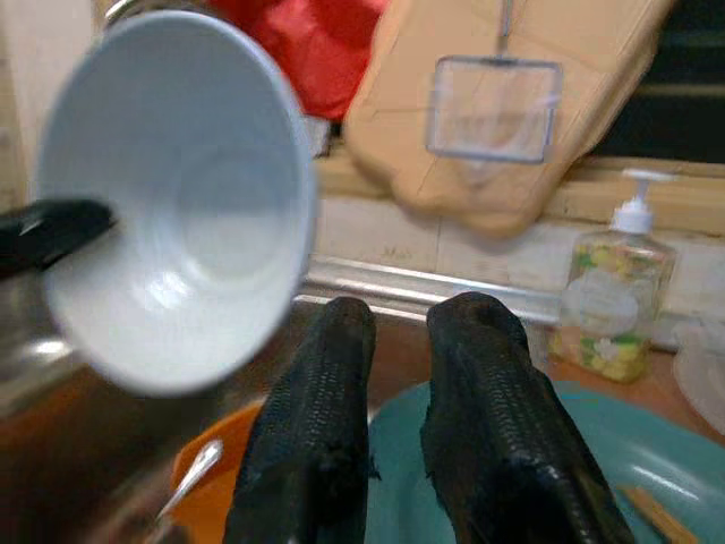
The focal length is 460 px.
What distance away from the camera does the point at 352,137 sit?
0.565 meters

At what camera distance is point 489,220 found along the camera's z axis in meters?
0.518

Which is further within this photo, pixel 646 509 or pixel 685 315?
pixel 685 315

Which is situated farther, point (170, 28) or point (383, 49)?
point (383, 49)

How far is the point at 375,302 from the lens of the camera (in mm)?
524

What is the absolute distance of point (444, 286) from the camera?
549 millimetres

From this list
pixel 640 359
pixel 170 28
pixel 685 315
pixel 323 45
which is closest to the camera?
pixel 170 28

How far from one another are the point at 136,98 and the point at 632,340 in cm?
41.1

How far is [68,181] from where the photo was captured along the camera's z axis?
0.244m

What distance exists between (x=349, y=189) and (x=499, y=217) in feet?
0.644

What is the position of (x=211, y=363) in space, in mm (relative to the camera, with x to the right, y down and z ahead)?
(-69, 44, 208)

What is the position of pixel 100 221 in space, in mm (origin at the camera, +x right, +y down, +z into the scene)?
(-144, -26, 248)

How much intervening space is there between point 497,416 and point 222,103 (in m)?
0.218

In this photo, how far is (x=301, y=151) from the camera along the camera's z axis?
17.0cm

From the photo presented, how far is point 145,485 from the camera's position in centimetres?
41.9

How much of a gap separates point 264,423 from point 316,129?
59.8 cm

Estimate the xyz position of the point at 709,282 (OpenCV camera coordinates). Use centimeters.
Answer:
(36.3, 1.5, 46.9)

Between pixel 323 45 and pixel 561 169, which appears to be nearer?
pixel 561 169

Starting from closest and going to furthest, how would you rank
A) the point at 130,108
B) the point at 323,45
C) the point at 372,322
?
the point at 372,322 < the point at 130,108 < the point at 323,45

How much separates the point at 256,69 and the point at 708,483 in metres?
0.318

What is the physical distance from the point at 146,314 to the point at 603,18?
0.509 meters

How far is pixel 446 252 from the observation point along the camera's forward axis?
56.2 centimetres

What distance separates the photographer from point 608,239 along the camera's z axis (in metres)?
0.394
